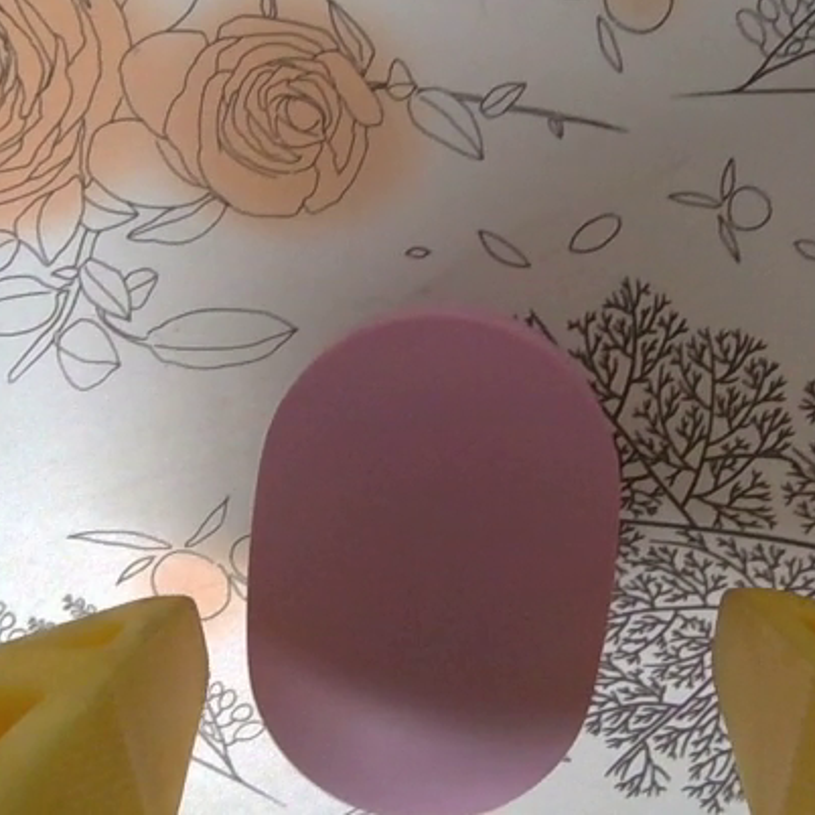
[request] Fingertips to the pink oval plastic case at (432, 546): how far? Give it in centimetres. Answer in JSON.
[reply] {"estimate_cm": 1.5}
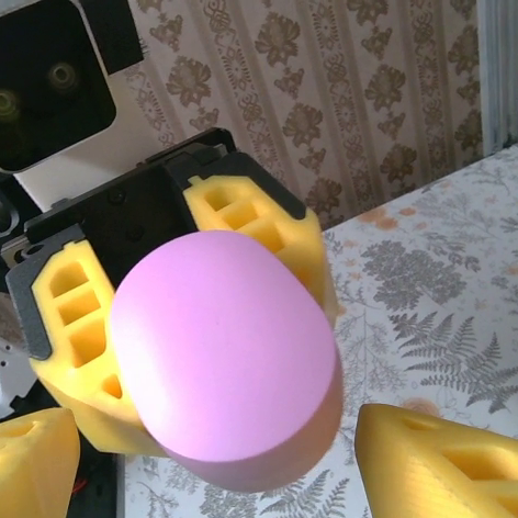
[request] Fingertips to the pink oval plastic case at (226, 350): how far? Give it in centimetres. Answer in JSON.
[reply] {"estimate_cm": 2.7}
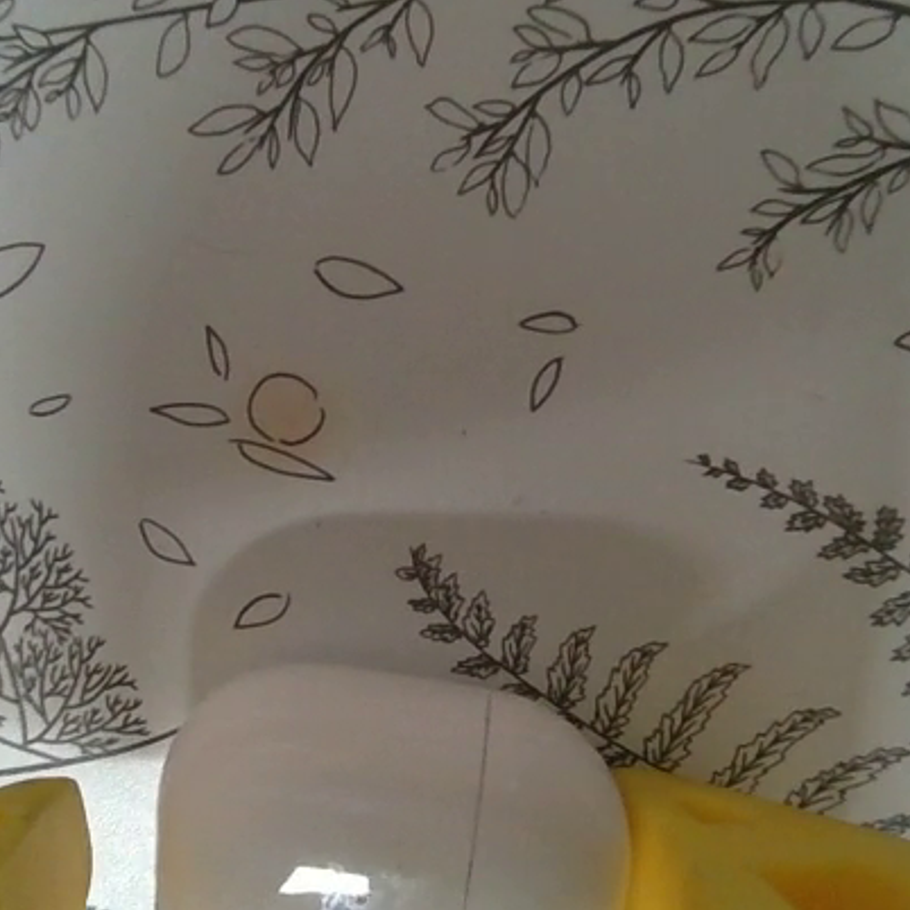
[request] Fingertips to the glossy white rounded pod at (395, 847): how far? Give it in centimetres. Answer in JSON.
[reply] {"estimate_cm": 1.8}
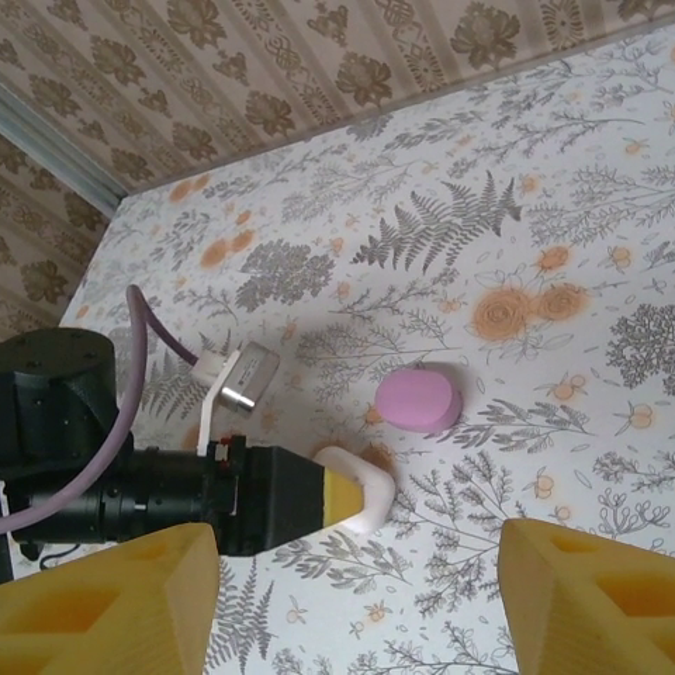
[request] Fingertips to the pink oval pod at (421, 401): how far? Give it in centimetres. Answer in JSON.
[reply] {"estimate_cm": 28.2}
